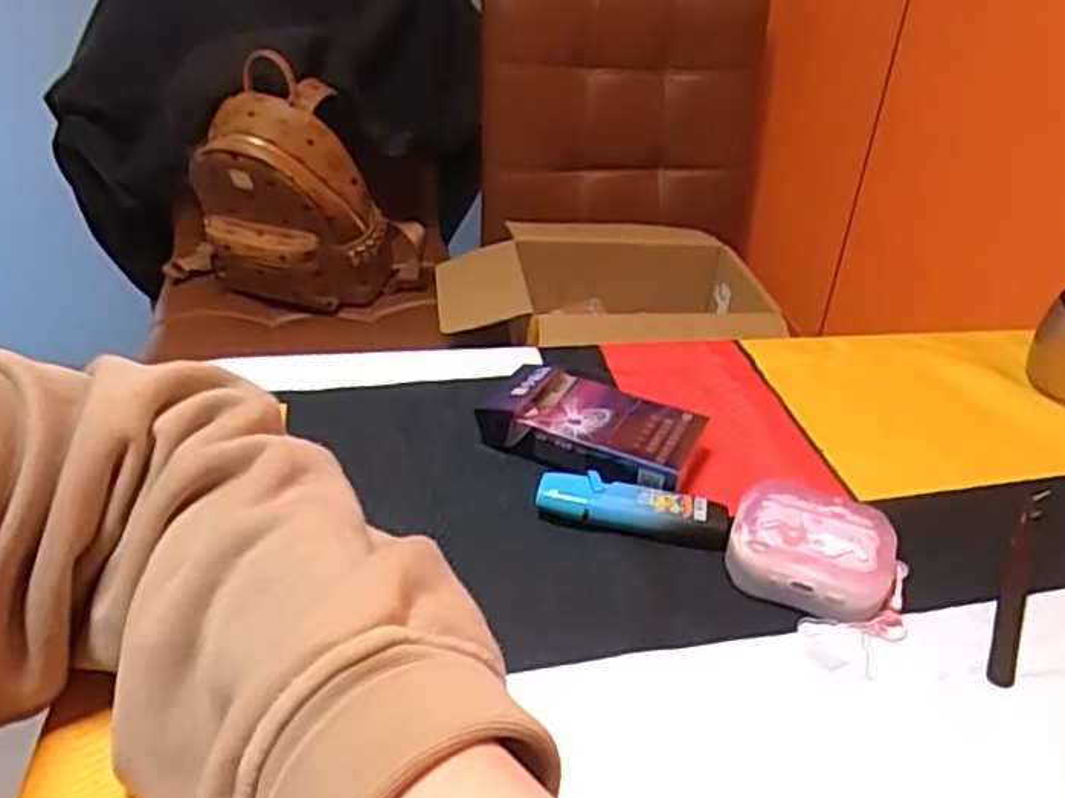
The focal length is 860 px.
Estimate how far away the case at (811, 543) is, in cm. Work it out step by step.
Edge pixels: (729, 530), (898, 576)
Physical span across the view ≈ 7.2 cm
Apparent span = √((898 − 729)² + (576 − 530)²) = 175 px
Depth = focal length × physical span / apparent span = 860 × 7.2 / 175 = 35.4 cm
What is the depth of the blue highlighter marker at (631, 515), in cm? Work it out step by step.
Edge pixels: (536, 488), (730, 527)
Physical span across the view ≈ 8.7 cm
Apparent span = √((730 − 536)² + (527 − 488)²) = 198 px
Depth = focal length × physical span / apparent span = 860 × 8.7 / 198 = 37.8 cm
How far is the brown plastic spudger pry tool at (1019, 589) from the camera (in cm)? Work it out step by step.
Edge pixels: (1034, 492), (996, 686)
Physical span across the view ≈ 8.3 cm
Apparent span = √((1034 − 996)² + (686 − 492)²) = 198 px
Depth = focal length × physical span / apparent span = 860 × 8.3 / 198 = 36.1 cm
